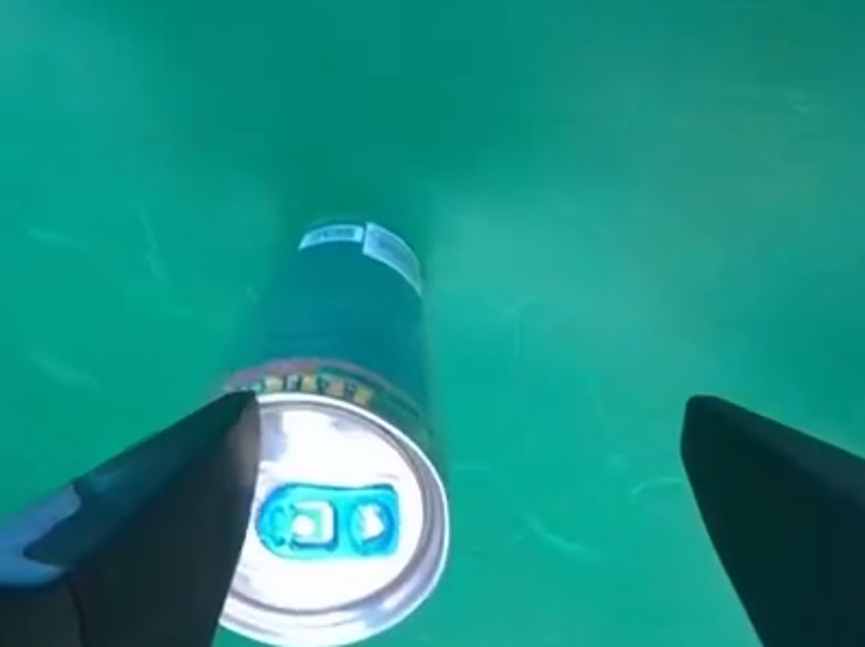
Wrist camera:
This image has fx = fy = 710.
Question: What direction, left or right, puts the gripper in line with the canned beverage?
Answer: Left

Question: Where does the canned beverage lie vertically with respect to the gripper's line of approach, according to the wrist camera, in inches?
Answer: Down by 1.1 inches

